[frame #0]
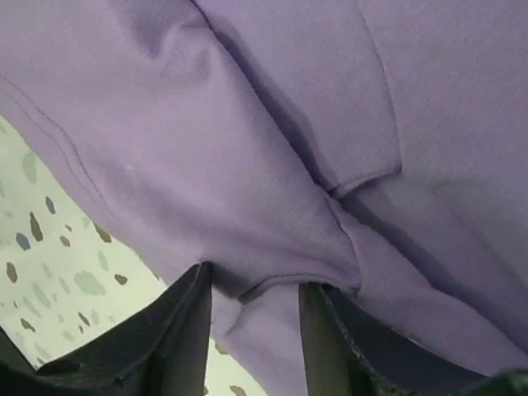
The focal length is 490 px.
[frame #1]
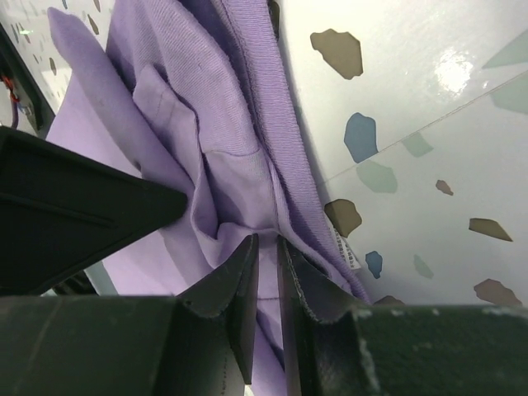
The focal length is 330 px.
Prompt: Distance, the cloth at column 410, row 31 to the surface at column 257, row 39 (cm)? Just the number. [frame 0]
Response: 4.0

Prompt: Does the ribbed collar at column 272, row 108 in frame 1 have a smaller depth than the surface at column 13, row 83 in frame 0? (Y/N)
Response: Y

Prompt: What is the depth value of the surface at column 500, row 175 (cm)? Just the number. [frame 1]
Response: 7.7

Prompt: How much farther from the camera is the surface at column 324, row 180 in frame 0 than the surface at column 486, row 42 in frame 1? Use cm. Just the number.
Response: 6.5

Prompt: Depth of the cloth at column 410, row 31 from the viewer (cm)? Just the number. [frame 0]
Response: 11.2

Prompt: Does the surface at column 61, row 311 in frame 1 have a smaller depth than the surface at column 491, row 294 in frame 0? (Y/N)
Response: Y

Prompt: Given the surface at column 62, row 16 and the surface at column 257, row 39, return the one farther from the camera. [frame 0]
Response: surface at column 62, row 16

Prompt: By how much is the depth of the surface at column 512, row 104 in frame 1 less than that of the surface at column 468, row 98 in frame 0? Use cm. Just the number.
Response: 4.1

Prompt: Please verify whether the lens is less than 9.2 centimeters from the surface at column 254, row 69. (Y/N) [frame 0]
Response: N

